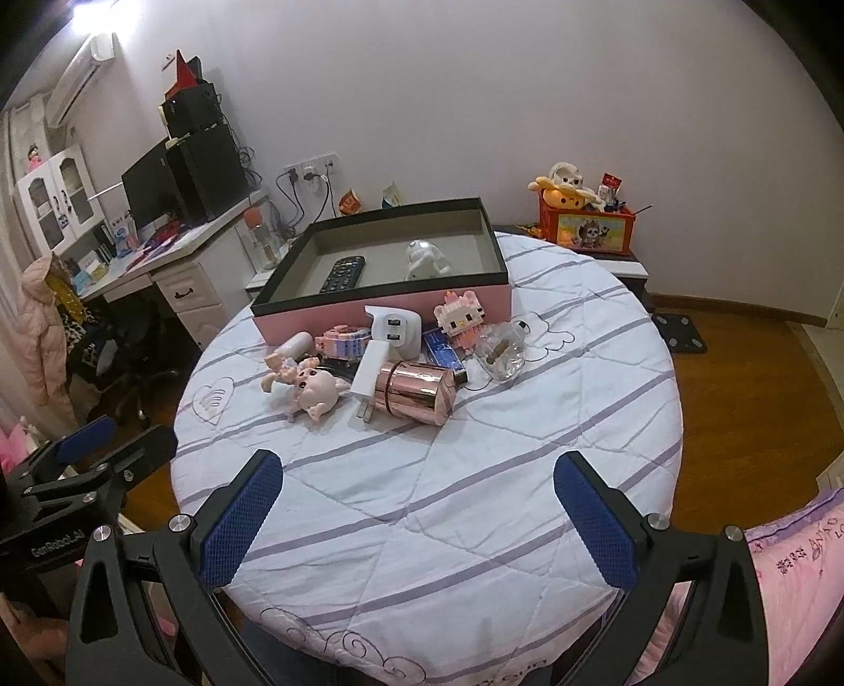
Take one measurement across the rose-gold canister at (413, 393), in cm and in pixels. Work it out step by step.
Actual size ≈ 4.3 cm
Edges: (409, 417), (420, 363)
Size in the image = √((420 − 409)² + (417 − 363)²) = 55 px
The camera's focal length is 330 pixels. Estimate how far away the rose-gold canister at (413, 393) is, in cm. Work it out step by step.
Depth = focal length × actual size ÷ size in the image = 330 × 4.3 ÷ 55 = 25.8 cm
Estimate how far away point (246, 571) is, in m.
0.181
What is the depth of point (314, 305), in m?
0.324
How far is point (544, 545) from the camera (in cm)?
17.1
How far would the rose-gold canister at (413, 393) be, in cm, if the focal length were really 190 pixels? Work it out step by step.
Depth = focal length × actual size ÷ size in the image = 190 × 4.3 ÷ 55 = 14.9 cm
